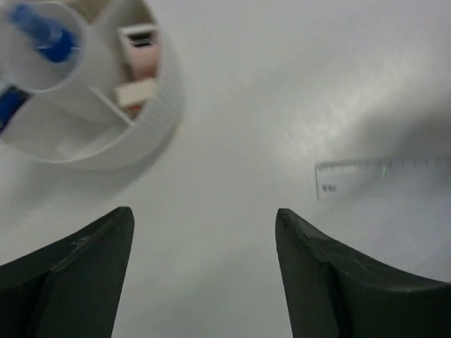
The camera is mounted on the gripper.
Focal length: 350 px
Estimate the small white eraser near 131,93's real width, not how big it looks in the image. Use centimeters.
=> 1.7 cm
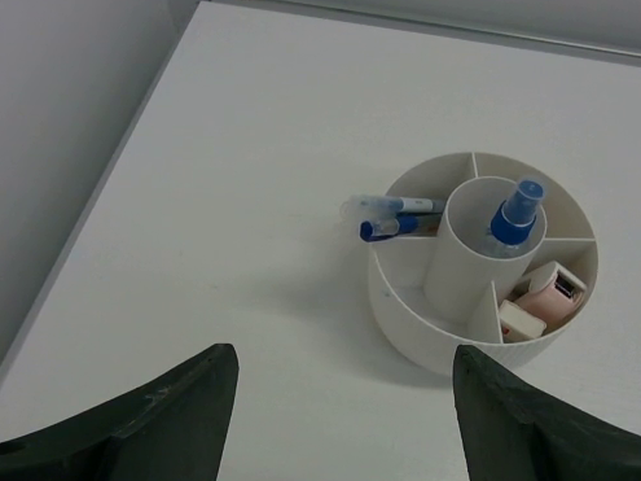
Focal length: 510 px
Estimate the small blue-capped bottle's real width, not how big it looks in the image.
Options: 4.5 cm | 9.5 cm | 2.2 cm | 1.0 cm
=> 2.2 cm
